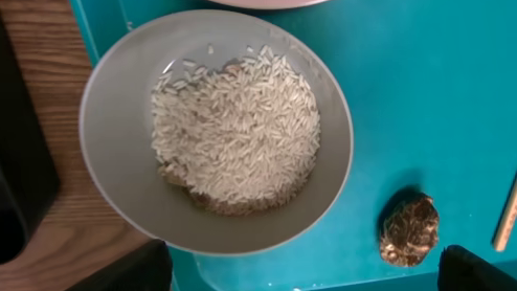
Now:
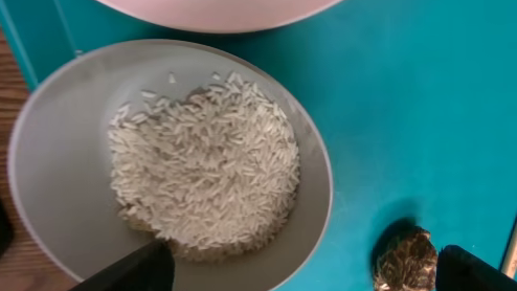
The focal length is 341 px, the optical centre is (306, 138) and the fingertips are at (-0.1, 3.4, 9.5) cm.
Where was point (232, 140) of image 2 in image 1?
[262, 106]
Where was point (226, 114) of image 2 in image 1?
[257, 83]
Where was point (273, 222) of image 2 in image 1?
[295, 181]
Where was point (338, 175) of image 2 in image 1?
[357, 140]
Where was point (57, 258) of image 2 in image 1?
[112, 201]
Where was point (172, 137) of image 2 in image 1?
[209, 102]
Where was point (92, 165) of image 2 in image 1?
[138, 125]
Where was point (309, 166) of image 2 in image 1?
[329, 132]
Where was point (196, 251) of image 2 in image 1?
[225, 205]
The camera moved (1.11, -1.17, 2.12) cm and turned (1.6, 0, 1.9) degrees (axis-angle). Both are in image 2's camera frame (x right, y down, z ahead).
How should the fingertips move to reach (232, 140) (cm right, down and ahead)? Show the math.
Same point in image 1: (262, 106)
Lens distortion: small
Without the rotation = (262, 106) rotated by (-1.6, 0, -1.9) degrees = (261, 117)
Disparity in x = 261 − 232 = 29 px
Pixels from centre = 261 − 306 = -45 px
Depth = (focal length × move right − pixels from centre × move ahead) / disparity = (341 × 1.11 − (-45) × 2.12) / 29 = (378.51 − (-95.4)) / 29 = 473.91 / 29 = 16.3 cm
Right of the camera = (x − centre x) × depth / focal length = (232 − 306) × 16.3 / 341 = -3.5 cm
Down from the camera = (y − centre y) × depth / focal length = (140 − 138) × 16.3 / 341 = 0.1 cm
From the fingertips = (right, down, depth) − fingertips = (-3.5, 0.1, 16.3) − (-0.1, 3.4, 9.5) = (-3.4, -3.3, 6.8) cm
Between the fingers? no
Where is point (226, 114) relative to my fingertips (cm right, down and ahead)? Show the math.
Same point in image 1: (257, 83)
Lens distortion: small
Without the rotation = (257, 83) rotated by (-1.6, 0, -1.9) degrees = (256, 94)
Disparity in x = 256 − 226 = 30 px
Pixels from centre = 256 − 306 = -50 px
Depth = (focal length × move right − pixels from centre × move ahead) / disparity = (341 × 1.11 − (-50) × 2.12) / 30 = (378.51 − (-106)) / 30 = 484.51 / 30 = 16.2 cm
Right of the camera = (x − centre x) × depth / focal length = (226 − 306) × 16.2 / 341 = -3.8 cm
Down from the camera = (y − centre y) × depth / focal length = (114 − 138) × 16.2 / 341 = -1.1 cm
From the fingertips = (right, down, depth) − fingertips = (-3.8, -1.1, 16.2) − (-0.1, 3.4, 9.5) = (-3.7, -4.5, 6.7) cm
Between the fingers? no
